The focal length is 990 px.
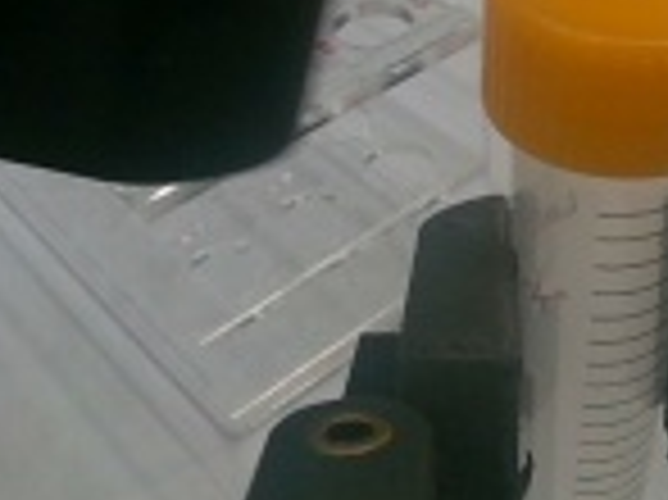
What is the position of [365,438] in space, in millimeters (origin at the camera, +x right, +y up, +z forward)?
(3, -14, 73)

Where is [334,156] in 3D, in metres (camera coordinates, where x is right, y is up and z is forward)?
(0.001, 0.026, 0.282)

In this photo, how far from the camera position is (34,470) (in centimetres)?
22.9

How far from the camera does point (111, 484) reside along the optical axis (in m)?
0.223

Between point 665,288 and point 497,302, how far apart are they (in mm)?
13

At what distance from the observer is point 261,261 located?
258 millimetres

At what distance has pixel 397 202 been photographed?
0.878 ft

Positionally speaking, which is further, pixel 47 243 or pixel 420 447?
pixel 47 243

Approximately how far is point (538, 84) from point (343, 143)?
0.226 meters

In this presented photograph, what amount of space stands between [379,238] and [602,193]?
7.60 inches

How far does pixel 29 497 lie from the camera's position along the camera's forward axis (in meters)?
0.224

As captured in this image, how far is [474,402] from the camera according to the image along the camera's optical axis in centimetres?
7.4

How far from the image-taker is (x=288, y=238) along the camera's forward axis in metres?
0.262

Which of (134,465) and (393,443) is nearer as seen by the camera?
(393,443)

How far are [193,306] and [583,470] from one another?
6.78 inches

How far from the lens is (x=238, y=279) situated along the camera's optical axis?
25.6 centimetres

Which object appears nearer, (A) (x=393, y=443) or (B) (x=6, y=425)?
(A) (x=393, y=443)

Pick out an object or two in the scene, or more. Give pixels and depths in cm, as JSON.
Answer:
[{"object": "orange screw cap", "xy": [624, 47], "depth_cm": 5.7}]
